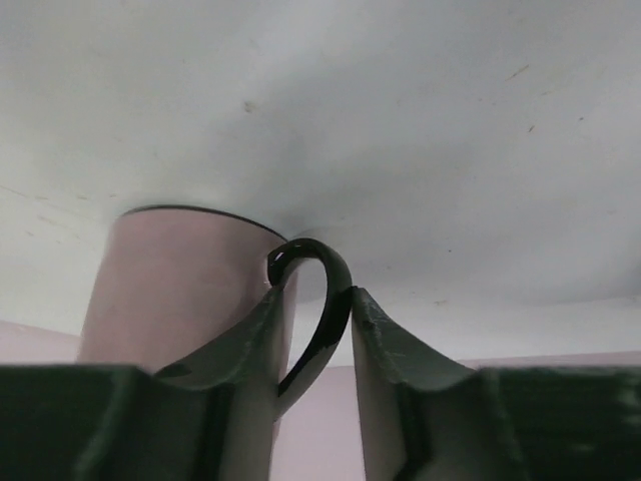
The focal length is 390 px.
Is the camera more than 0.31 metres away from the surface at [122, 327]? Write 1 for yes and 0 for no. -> 0
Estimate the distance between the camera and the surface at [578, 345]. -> That's 0.281 metres.
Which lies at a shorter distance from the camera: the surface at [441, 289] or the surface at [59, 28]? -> The surface at [59, 28] is closest.
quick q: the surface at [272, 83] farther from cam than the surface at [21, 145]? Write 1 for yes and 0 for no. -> 0
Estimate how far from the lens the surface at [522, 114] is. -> Roughly 0.094 metres.
